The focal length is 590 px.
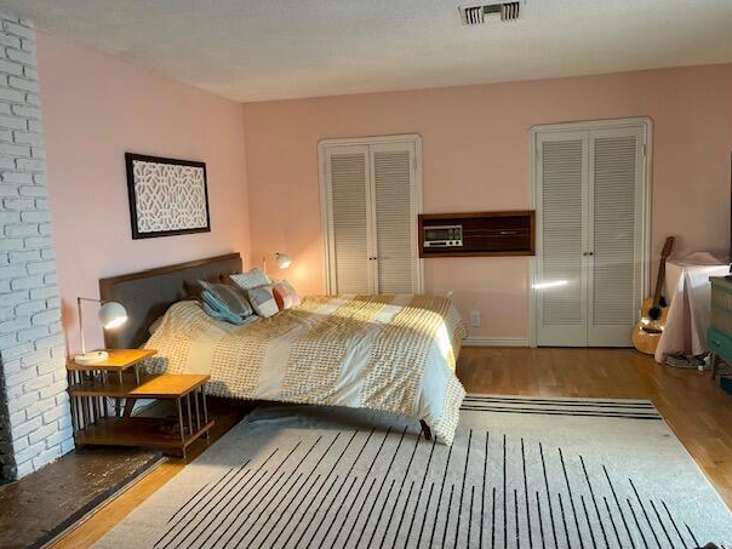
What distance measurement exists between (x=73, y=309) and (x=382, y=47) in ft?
8.28

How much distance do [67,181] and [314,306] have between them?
1.95 metres

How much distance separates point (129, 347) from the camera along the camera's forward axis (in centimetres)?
382

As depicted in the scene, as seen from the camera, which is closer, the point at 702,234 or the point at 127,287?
the point at 127,287

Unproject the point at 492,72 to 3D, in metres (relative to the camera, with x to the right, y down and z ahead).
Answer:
(1.02, -1.63, 4.75)

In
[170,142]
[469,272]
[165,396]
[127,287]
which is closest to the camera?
[165,396]

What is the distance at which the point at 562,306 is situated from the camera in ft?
17.5

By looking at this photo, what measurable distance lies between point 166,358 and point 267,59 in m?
2.12

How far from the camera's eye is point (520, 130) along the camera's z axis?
205 inches

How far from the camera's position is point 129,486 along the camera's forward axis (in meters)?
2.98

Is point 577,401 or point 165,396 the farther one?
point 577,401

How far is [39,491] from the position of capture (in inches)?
113

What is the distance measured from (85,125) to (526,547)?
131 inches

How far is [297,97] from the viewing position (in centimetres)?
555

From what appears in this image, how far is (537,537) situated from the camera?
241 cm

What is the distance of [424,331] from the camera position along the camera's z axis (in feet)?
11.9

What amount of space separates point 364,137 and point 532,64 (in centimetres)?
166

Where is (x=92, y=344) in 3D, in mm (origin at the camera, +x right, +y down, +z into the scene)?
(-1678, 431, 3642)

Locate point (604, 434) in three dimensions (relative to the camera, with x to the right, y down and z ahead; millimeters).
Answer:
(1361, 914, 3393)

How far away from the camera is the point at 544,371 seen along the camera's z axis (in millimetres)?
4674

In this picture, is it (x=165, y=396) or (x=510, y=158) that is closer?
(x=165, y=396)

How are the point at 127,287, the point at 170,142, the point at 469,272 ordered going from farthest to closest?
the point at 469,272, the point at 170,142, the point at 127,287

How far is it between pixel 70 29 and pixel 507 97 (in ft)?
11.4
